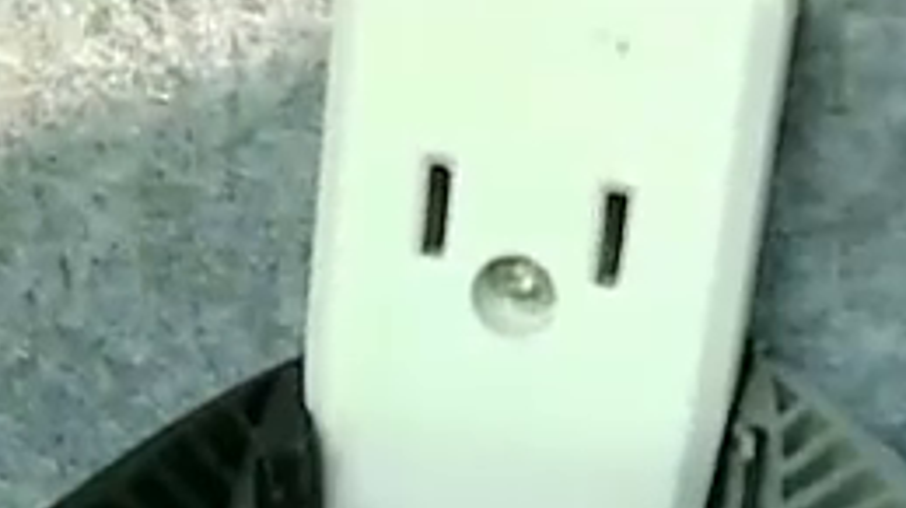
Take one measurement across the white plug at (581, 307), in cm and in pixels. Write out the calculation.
Physical span ≈ 3.3 cm
Endpoints: (312, 283), (748, 323)
Span in pixels = √((748 − 312)² + (323 − 283)²) = 438 px
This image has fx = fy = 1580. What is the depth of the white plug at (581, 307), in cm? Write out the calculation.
Distance from the camera = focal length × physical span / span in pixels = 1580 × 3.3 / 438 = 11.9 cm
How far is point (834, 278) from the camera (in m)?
0.12
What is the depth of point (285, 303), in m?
0.14
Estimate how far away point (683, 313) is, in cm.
11.3
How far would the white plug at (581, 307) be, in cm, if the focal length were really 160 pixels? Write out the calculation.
Distance from the camera = focal length × physical span / span in pixels = 160 × 3.3 / 438 = 1.2 cm
